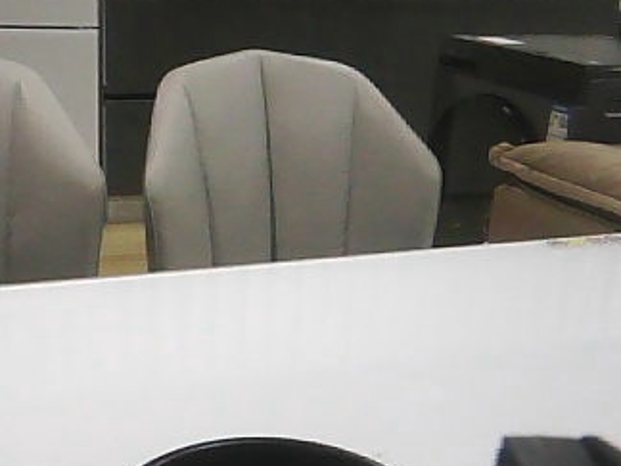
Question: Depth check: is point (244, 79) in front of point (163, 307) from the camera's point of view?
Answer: Nope.

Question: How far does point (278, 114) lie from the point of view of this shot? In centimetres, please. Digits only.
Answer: 149.4

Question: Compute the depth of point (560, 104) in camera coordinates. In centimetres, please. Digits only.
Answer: 217.2

